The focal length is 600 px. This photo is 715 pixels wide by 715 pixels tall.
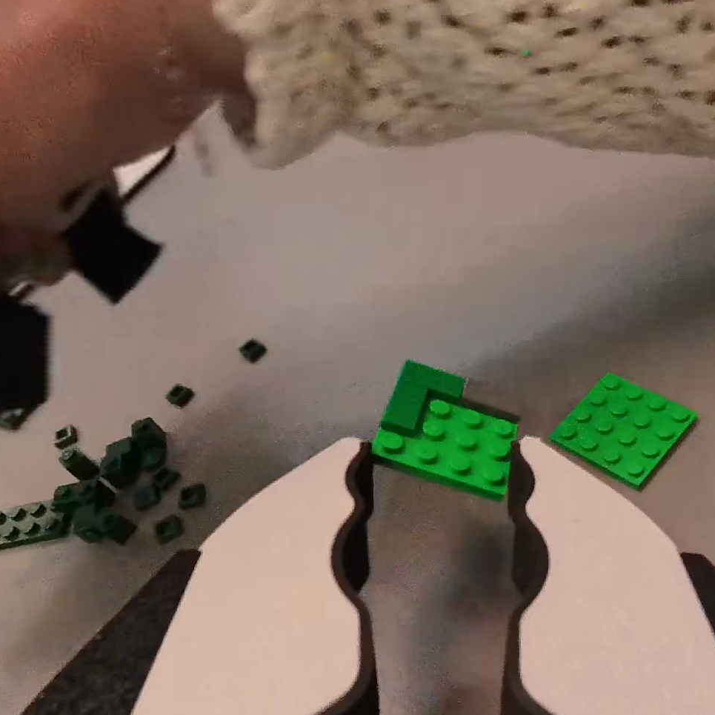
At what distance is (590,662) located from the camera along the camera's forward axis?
6.6 centimetres

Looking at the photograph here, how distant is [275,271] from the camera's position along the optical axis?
0.971 feet

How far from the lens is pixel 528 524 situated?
0.093 meters

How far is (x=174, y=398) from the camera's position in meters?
0.248

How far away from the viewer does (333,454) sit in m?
0.119

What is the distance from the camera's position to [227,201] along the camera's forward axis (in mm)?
353

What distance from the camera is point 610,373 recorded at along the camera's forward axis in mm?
196

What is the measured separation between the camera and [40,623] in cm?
19.5

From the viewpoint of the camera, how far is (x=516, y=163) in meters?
0.300
